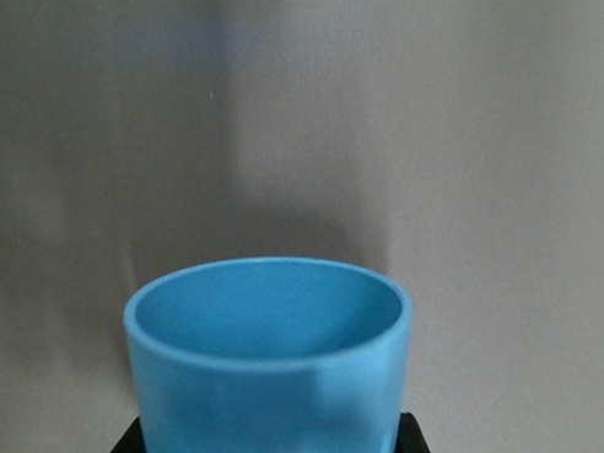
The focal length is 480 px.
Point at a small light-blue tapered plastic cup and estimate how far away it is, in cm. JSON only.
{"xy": [289, 432], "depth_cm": 10.7}
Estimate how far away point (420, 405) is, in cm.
19.0
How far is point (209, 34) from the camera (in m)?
0.165
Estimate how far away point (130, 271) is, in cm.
17.3
